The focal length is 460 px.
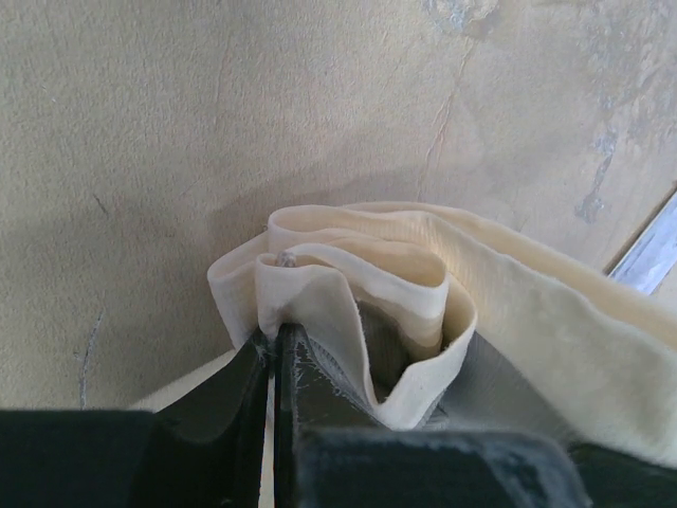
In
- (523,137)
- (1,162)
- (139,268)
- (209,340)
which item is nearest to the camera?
(1,162)

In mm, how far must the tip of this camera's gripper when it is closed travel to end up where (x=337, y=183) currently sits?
54

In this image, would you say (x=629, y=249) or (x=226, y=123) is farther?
(x=629, y=249)

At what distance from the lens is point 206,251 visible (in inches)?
5.21

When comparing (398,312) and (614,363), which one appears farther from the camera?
(398,312)

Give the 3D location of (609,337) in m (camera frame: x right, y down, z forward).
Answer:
(0.055, 0.017, 0.096)

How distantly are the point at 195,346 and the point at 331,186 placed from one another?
0.069 metres

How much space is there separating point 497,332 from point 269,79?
9.3 centimetres

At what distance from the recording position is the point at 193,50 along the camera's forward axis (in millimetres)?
113

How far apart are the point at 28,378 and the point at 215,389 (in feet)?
0.194

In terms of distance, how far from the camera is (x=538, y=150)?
230mm

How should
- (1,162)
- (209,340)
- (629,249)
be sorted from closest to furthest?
(1,162), (209,340), (629,249)

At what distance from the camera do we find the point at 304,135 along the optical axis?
142 millimetres

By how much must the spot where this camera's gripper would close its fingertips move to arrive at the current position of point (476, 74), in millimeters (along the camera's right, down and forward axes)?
(72, -97, 37)

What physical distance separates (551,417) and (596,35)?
0.203m

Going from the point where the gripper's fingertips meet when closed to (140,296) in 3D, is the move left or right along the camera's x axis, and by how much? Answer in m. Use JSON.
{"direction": "left", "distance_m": 0.038}

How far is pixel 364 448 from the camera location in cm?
3.3

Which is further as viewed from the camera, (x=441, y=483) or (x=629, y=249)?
(x=629, y=249)

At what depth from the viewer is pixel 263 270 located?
0.125 m

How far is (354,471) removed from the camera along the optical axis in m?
0.032

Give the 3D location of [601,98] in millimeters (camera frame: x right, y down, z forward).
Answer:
(140, -83, 253)

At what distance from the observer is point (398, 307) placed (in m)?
0.127

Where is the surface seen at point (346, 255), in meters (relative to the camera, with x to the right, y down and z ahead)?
(0.002, 0.000, 0.128)

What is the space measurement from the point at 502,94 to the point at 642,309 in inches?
5.06

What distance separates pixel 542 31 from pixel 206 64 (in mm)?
156

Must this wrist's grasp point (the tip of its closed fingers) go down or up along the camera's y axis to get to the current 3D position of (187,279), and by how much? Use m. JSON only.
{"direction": "up", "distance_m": 0.019}

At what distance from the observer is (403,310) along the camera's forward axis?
0.416 feet
